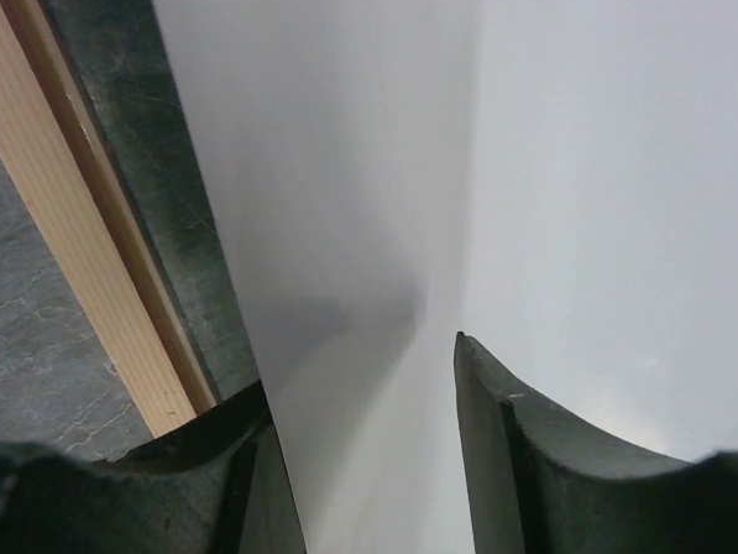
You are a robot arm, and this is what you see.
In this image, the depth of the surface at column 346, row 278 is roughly 0.17 meters.
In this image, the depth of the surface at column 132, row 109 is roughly 0.15 meters.
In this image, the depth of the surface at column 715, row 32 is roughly 0.19 meters.
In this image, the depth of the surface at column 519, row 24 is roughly 0.16 meters.
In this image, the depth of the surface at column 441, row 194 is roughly 0.17 meters.
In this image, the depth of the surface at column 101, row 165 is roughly 0.15 meters.
